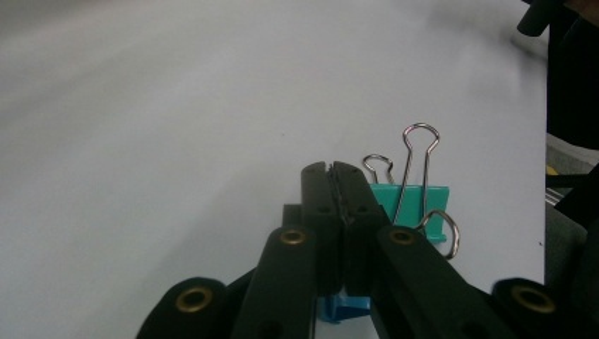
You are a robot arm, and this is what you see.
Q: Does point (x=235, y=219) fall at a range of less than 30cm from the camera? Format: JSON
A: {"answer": true}
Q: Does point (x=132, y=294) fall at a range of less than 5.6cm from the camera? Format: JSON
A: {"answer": false}
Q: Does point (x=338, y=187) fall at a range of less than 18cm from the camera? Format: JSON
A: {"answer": true}
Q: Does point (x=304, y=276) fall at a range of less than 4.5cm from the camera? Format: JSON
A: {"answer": false}
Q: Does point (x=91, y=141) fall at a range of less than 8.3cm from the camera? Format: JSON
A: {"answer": false}
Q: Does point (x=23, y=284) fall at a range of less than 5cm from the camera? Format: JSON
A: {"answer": false}
